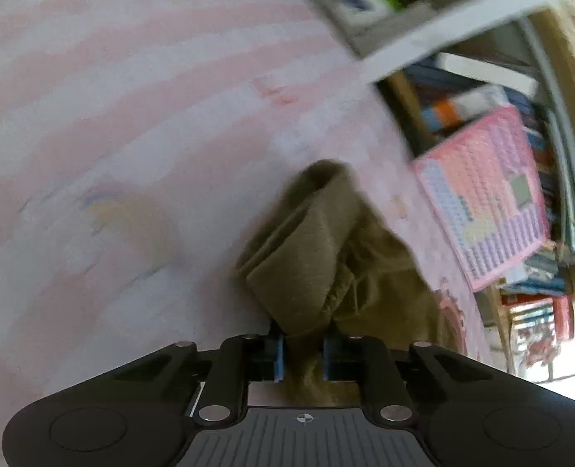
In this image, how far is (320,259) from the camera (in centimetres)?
13.3

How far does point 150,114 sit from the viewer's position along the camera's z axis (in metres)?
0.15

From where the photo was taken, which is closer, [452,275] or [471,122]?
[471,122]

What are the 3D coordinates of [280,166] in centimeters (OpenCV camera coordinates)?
(-0.5, -4.7, 21.6)

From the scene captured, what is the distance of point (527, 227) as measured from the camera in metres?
0.46

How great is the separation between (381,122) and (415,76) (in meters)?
0.16

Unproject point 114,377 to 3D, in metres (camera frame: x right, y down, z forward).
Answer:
(-0.047, 0.038, 0.068)

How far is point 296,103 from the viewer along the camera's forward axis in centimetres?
25.5

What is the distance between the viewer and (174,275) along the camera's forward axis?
140mm

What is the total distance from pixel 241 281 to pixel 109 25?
0.600 feet

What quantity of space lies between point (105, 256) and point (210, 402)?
8.8 centimetres

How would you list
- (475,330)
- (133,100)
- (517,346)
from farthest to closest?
(517,346) > (475,330) > (133,100)

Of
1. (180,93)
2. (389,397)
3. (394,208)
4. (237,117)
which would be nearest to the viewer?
(389,397)

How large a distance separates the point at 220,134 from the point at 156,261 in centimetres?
9.1

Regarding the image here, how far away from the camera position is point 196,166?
165mm

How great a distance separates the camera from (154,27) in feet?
0.54

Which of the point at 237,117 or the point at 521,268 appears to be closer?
the point at 237,117

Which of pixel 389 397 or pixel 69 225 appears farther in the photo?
pixel 69 225

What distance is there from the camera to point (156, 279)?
13.2cm

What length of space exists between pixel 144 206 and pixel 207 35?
15.2cm

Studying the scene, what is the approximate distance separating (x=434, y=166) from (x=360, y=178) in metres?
0.19

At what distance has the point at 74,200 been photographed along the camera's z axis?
0.368 ft

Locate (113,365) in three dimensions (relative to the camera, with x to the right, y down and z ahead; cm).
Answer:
(-7.3, 5.3, 10.6)
